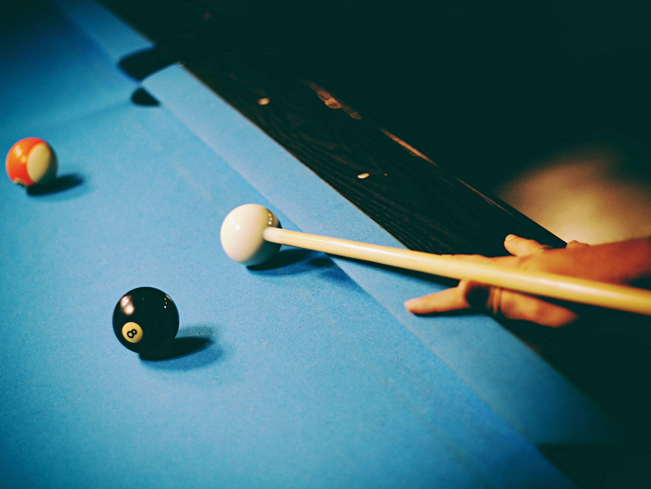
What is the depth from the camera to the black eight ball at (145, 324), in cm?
80.1
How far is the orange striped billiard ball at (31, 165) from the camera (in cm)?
102.7
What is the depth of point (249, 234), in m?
0.853
